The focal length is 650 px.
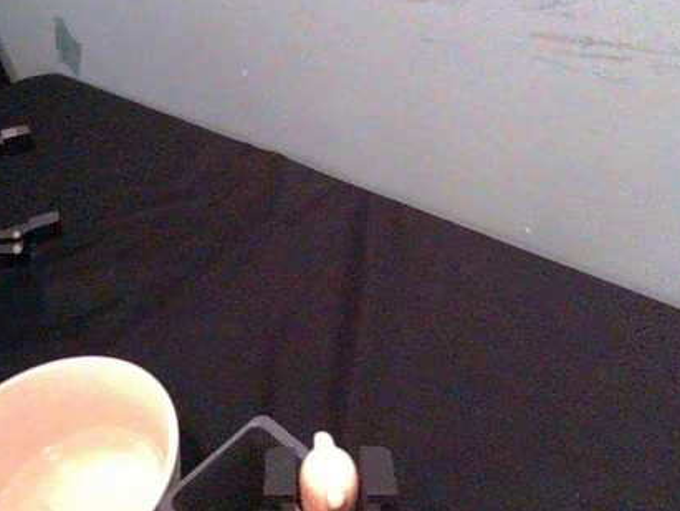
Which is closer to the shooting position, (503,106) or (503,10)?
(503,10)

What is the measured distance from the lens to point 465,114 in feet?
1.50

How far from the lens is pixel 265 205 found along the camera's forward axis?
1.821 ft

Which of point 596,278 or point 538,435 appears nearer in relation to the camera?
point 538,435

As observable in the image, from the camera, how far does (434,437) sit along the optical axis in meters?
0.37

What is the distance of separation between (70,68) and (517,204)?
61.7cm

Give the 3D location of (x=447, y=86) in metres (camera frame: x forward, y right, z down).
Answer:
(0.452, 0.073, -0.116)

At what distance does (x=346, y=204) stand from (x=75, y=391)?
27.2 centimetres

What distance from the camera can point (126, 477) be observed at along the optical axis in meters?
0.35

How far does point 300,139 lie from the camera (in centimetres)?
59.1

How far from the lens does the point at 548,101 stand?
410 millimetres

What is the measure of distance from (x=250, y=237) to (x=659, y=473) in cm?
32.4

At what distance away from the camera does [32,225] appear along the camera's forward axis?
0.38 meters

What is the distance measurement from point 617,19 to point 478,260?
181 mm

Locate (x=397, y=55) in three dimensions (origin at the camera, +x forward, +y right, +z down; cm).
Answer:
(46.5, 4.0, -14.2)

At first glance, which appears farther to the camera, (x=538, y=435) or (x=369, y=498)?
(x=538, y=435)

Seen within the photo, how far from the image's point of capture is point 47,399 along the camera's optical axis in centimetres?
34.9

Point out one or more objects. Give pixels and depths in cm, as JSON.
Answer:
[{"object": "cream cup", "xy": [45, 485], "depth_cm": 34.9}]
